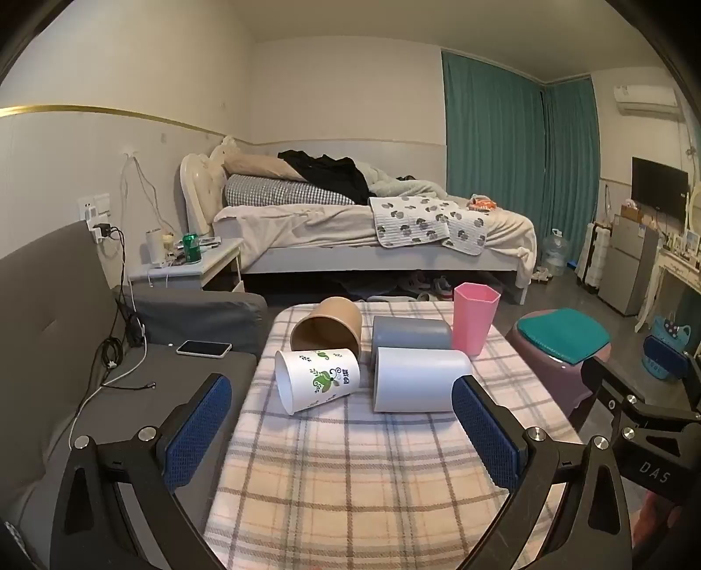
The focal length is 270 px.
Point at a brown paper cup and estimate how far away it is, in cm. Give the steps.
Location: (320, 327)
Edge pixels: (299, 322), (361, 328)
Span in the image = √((361 - 299)² + (328 - 322)²) = 62 px
True span ≈ 7.6 cm
Depth = focal length × true span / span in the image = 270 × 7.6 / 62 = 33.1 cm
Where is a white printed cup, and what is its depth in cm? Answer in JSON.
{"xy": [310, 379], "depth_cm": 25.9}
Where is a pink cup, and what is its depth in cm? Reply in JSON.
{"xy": [476, 303], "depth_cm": 32.4}
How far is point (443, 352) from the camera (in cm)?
27.2
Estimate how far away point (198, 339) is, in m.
0.728
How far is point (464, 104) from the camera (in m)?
2.243
